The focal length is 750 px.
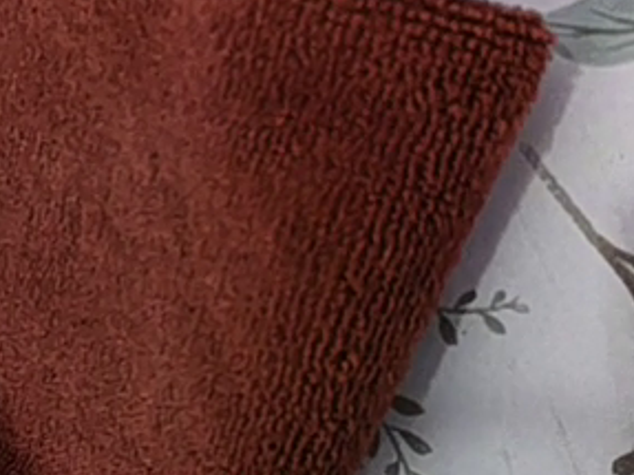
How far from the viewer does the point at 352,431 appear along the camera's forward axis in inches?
3.60

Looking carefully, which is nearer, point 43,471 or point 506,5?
point 506,5

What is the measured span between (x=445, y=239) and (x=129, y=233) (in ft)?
0.15

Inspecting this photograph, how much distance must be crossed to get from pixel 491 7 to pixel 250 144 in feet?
0.11

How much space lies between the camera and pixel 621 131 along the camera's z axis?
0.08m

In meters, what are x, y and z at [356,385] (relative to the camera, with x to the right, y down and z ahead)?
(0.005, 0.018, 0.090)

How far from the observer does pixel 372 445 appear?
9.6 centimetres

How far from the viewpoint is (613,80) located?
0.256 feet

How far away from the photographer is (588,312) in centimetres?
8.1

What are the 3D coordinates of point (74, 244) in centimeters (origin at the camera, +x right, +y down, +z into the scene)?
(-3.6, 0.1, 10.8)

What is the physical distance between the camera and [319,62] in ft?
0.28

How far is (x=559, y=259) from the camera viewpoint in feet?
0.27

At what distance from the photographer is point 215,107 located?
9.3 centimetres

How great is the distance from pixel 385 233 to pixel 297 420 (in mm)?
26

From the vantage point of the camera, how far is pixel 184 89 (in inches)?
3.74

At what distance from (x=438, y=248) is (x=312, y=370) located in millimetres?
22

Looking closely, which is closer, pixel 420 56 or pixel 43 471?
pixel 420 56

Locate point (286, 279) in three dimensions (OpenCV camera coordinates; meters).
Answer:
(-0.004, 0.005, 0.091)

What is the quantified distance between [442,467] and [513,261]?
2.7 cm

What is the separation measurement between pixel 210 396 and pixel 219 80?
4.1 centimetres
